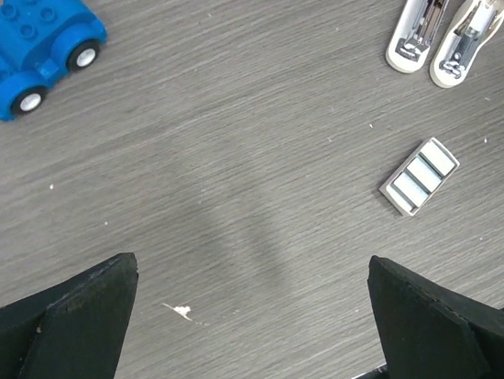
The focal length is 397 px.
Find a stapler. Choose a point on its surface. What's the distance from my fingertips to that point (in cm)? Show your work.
Where the fingertips would meet: pixel (249, 263), depth ≈ 14.9 cm
Stapler: pixel (453, 60), depth ≈ 29.4 cm
Forward = object depth - fingertip depth = 29.4 - 14.9 = 14.5 cm
Right of the fingertips ≈ 15.0 cm
Down from the fingertips ≈ -13.3 cm
Straight-line distance = √(forward² + right² + down²) = √(14.5² + 15.0² + (-13.3)²) = 24.7 cm
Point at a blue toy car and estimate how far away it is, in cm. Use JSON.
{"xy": [24, 49], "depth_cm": 24.1}
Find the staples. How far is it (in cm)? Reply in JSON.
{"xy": [420, 176], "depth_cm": 29.1}
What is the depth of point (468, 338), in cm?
7.8
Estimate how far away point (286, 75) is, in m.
0.295
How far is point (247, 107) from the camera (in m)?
0.292
